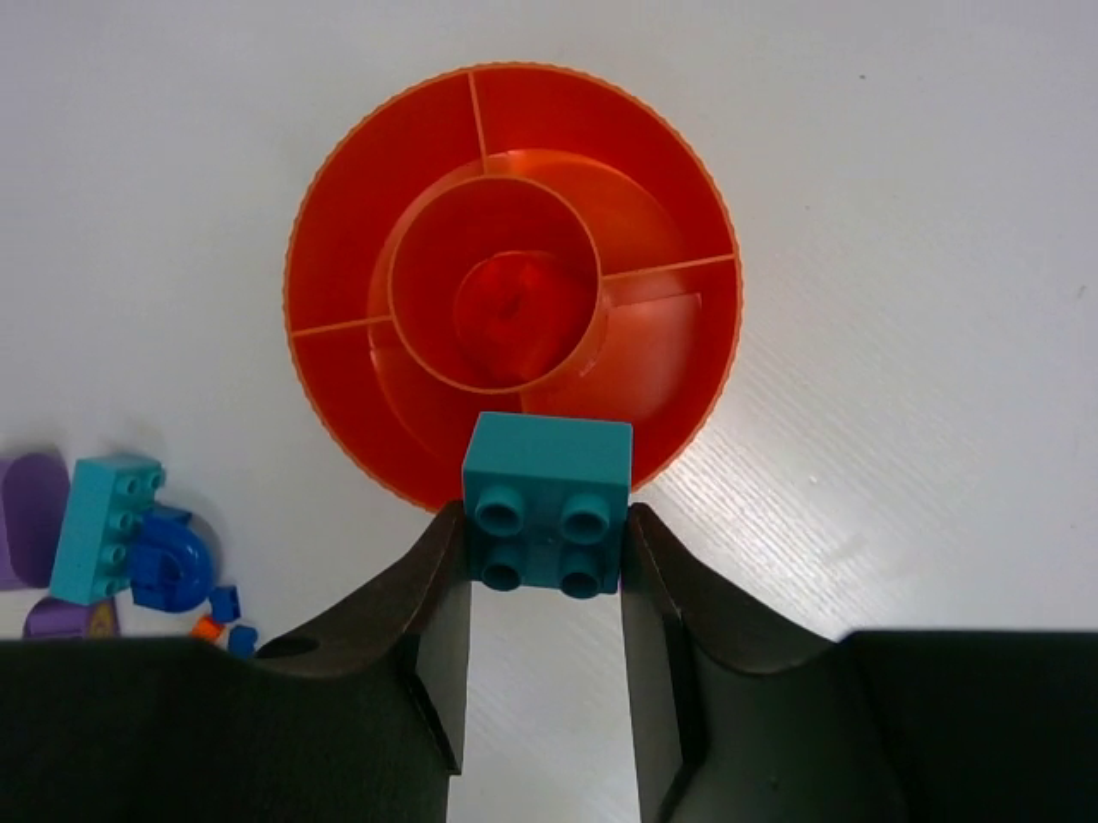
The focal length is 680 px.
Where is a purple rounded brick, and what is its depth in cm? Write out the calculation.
Location: (31, 479)
Edge pixels: (35, 453), (35, 587)
Size in pixels = 587 - 453 = 134 px
Physical size: about 6.1 cm
Distance = focal length * physical size / size in pixels = 680 * 6.1 / 134 = 31.0 cm
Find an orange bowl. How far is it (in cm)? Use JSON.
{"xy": [512, 244], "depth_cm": 24.7}
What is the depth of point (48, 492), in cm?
31.7
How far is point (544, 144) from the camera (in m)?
0.257
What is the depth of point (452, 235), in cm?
22.1
